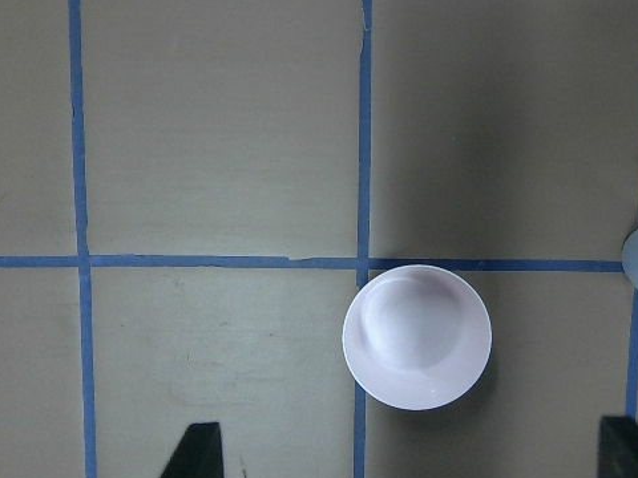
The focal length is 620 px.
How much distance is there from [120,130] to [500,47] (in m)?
0.324

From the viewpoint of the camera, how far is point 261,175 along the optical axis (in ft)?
1.719

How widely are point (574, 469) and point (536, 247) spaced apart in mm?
205

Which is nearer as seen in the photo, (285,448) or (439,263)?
(439,263)

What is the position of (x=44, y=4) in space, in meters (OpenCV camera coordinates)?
(-0.225, -0.193, 0.514)

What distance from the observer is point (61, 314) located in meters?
0.554

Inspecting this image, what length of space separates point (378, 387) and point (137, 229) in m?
0.243

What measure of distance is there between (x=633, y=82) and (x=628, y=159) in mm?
64

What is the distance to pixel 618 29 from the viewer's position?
48.6 centimetres

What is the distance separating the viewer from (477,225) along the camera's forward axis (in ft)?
1.700

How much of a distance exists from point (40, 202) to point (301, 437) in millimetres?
303

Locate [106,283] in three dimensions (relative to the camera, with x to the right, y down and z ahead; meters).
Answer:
(-0.182, 0.038, 0.547)

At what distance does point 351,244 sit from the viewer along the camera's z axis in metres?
0.528

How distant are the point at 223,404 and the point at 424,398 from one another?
7.00 inches

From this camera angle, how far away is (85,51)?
0.517 m

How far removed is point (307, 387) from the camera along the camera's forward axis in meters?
0.550

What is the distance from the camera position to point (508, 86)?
499 mm

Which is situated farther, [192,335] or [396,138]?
[192,335]

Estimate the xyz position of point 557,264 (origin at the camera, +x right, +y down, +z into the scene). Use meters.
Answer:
(0.205, 0.022, 0.519)

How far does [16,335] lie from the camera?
55.9 cm
